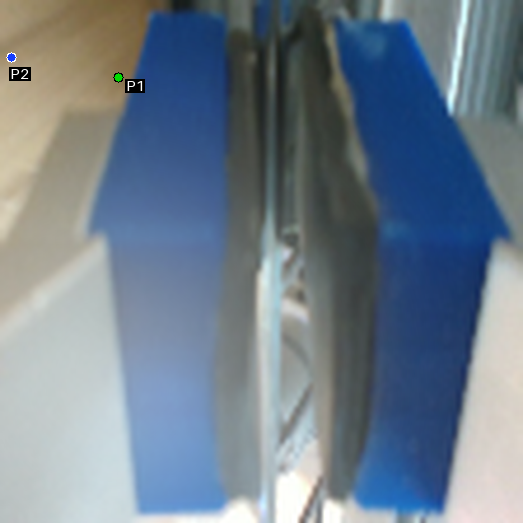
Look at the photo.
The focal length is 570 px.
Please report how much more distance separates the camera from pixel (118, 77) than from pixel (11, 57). Pixel (118, 77) is more remote from the camera than pixel (11, 57) by 3.6 centimeters.
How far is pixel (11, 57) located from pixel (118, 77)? The Euclidean distance from pixel (11, 57) to pixel (118, 77) measures 4.1 centimeters.
